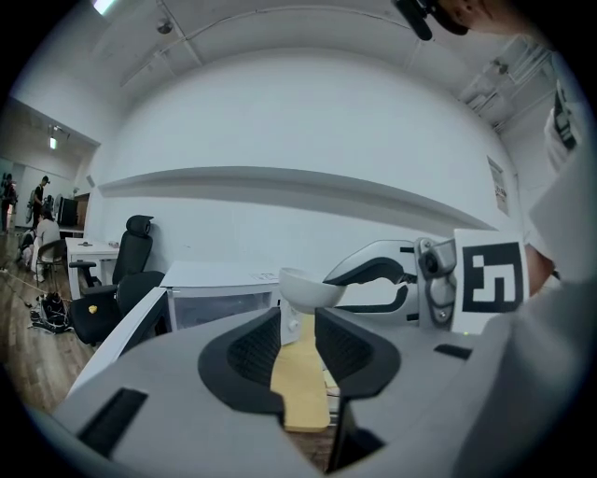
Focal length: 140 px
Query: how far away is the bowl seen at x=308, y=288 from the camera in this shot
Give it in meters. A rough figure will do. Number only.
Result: 0.16
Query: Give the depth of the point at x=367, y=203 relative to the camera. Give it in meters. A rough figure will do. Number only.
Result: 0.81
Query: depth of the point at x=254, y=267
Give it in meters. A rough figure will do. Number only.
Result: 0.59
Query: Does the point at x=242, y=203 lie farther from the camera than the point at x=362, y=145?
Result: yes
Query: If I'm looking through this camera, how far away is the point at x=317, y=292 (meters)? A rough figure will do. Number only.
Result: 0.16
